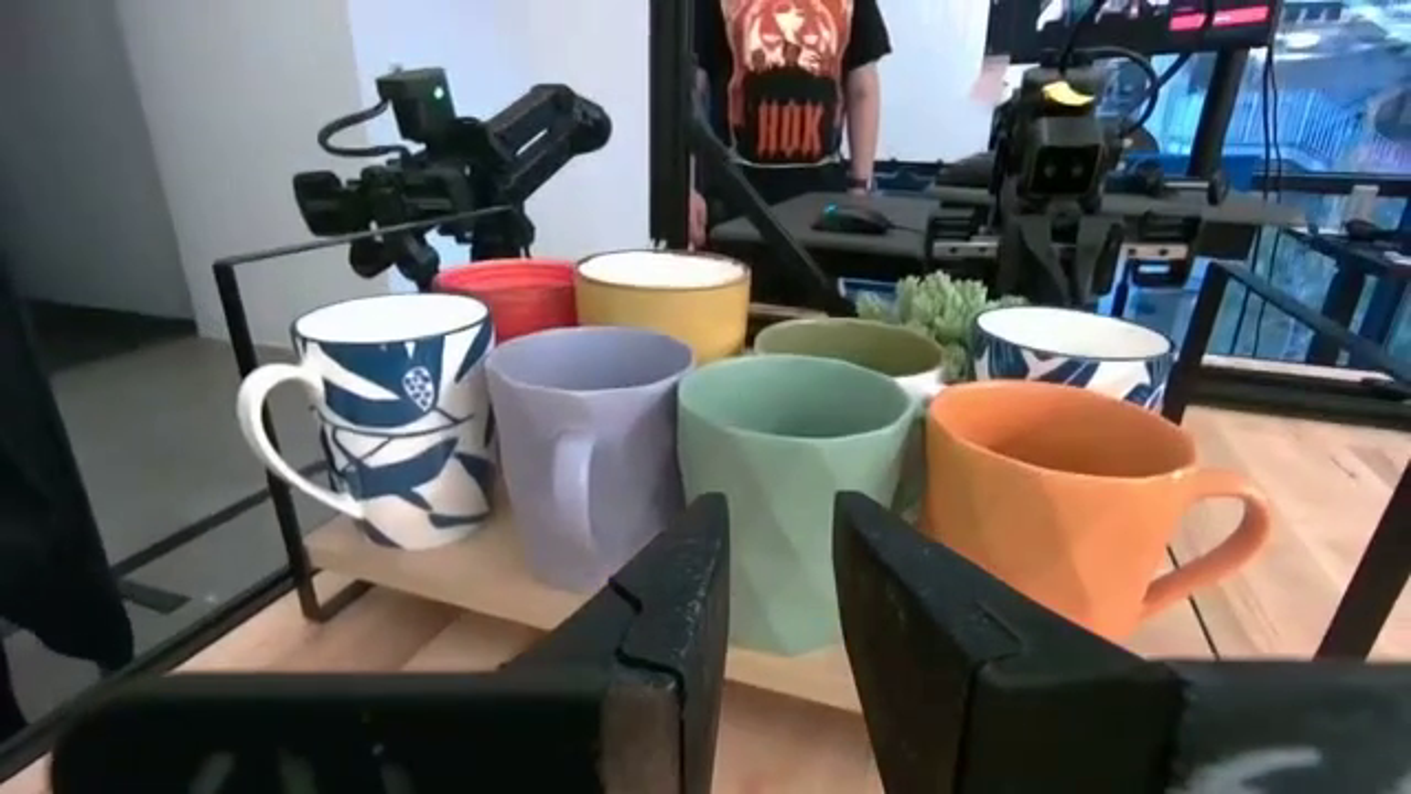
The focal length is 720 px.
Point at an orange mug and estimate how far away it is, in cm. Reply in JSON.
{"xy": [1065, 477], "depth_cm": 21.6}
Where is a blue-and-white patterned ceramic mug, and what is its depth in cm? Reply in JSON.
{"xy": [389, 371], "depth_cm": 29.2}
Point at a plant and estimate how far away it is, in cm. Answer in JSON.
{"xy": [938, 305], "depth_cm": 44.7}
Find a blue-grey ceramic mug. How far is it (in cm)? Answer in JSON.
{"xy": [609, 420], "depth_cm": 26.9}
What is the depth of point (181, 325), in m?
3.495
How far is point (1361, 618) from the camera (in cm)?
19.7
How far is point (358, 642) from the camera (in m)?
0.344
